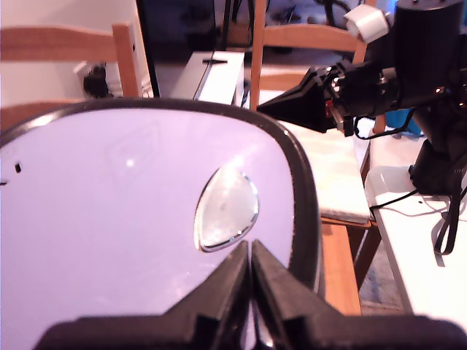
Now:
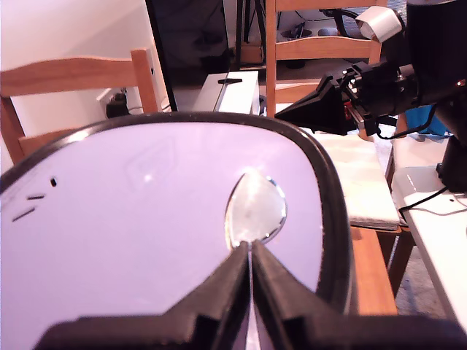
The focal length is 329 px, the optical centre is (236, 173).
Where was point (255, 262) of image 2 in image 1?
on the gripper
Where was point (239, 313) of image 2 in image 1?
on the gripper
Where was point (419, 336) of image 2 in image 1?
on the gripper
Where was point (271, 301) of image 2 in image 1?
on the gripper
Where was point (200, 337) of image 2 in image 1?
on the gripper
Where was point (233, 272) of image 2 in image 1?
on the gripper
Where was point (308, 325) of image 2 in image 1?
on the gripper
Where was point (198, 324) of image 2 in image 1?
on the gripper
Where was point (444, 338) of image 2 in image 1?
on the gripper
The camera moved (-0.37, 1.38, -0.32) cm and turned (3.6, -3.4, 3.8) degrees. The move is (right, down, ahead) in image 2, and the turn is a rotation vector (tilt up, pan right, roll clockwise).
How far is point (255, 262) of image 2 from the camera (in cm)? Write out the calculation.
In image 1: it moves with the camera, so can't triangulate
Depth by eye ≈ 11.1 cm
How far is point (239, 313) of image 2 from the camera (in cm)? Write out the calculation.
In image 1: it moves with the camera, so can't triangulate
Depth by eye ≈ 10.1 cm
